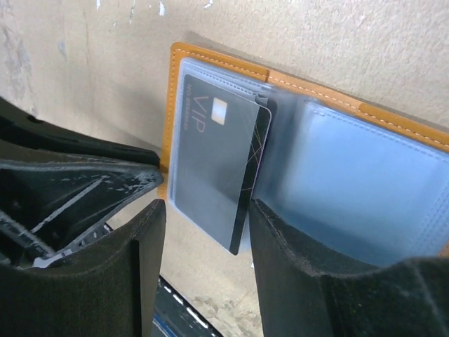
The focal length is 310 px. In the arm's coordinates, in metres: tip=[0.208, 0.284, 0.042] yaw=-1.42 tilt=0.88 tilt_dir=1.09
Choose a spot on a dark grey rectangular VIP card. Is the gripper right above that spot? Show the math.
Dark grey rectangular VIP card: at (225, 121)
Spot straight below the gripper: (225, 194)
Gap right in the image ~ -0.001 m
Gap up in the image ~ 0.039 m
Image right, in the arm's axes = (cos(yaw), sin(yaw)) = (cos(-1.42), sin(-1.42)) = (0.150, -0.989)
Image up, in the arm's axes = (-sin(yaw), cos(yaw)) = (0.989, 0.150)
Move = gap right * image right + gap up * image up = -0.001 * (0.150, -0.989) + 0.039 * (0.989, 0.150) = (0.038, 0.007) m
Goal = tip + move = (0.208, 0.284) + (0.038, 0.007) = (0.246, 0.291) m
Length of the move = sqrt(0.038**2 + 0.007**2) = 0.039 m
Lined up (within 0.02 m)? 0.039 >= 0.02, so no
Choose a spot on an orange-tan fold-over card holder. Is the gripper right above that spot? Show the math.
Orange-tan fold-over card holder: at (356, 154)
Spot straight below the gripper: (225, 194)
Gap right in the image ~ 0.058 m
Gap up in the image ~ 0.036 m
Image right, in the arm's axes = (cos(yaw), sin(yaw)) = (cos(-1.42), sin(-1.42)) = (0.150, -0.989)
Image up, in the arm's axes = (-sin(yaw), cos(yaw)) = (0.989, 0.150)
Move = gap right * image right + gap up * image up = 0.058 * (0.150, -0.989) + 0.036 * (0.989, 0.150) = (0.044, -0.052) m
Goal = tip + move = (0.208, 0.284) + (0.044, -0.052) = (0.252, 0.232) m
Length of the move = sqrt(0.044**2 + (-0.052)**2) = 0.068 m
Lined up (within 0.02 m)? 0.068 >= 0.02, so no
